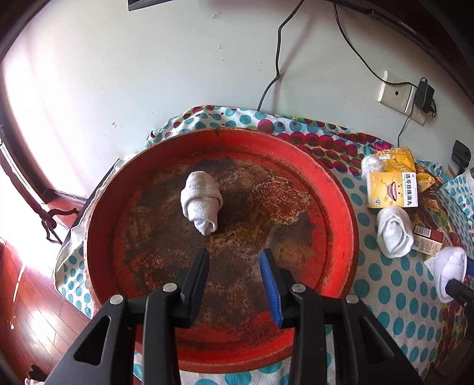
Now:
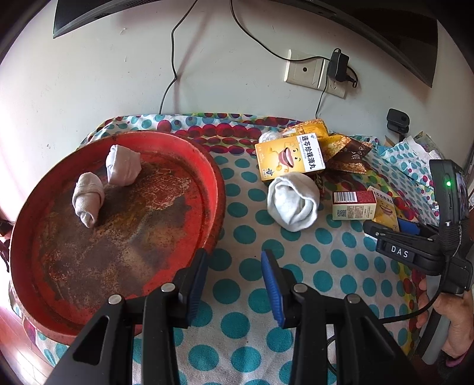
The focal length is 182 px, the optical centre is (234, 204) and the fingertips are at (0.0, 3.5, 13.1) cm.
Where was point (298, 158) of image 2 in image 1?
[400, 194]
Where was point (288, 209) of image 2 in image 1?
[393, 241]
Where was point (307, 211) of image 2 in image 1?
[403, 244]
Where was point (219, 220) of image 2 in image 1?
[356, 249]
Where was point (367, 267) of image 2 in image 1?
[426, 294]
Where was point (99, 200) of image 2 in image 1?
[218, 206]
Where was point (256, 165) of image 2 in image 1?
[359, 188]
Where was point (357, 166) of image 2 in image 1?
[433, 203]
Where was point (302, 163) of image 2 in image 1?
[403, 198]
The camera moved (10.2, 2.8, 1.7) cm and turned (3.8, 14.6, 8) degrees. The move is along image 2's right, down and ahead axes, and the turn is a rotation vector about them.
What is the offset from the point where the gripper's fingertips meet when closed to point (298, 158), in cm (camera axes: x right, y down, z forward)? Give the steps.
Same point in image 1: (400, 194)
Lens distortion: too large to triangulate
Estimated depth ≈ 21.8 cm
Right of the camera ≈ 8.2 cm
Down from the camera ≈ -5.9 cm
Offset = (right, down, depth) - fingertips = (8.2, -5.9, 21.8) - (0.0, 3.5, 13.1) = (8.2, -9.4, 8.7) cm
Is that point where the fingertips would close? no
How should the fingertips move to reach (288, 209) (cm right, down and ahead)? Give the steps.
Same point in image 1: (393, 241)
Lens distortion: too large to triangulate
Estimated depth ≈ 18.5 cm
Right of the camera ≈ 5.7 cm
Down from the camera ≈ 0.5 cm
Offset = (right, down, depth) - fingertips = (5.7, 0.5, 18.5) - (0.0, 3.5, 13.1) = (5.7, -3.0, 5.4) cm
Is that point where the fingertips would close? no
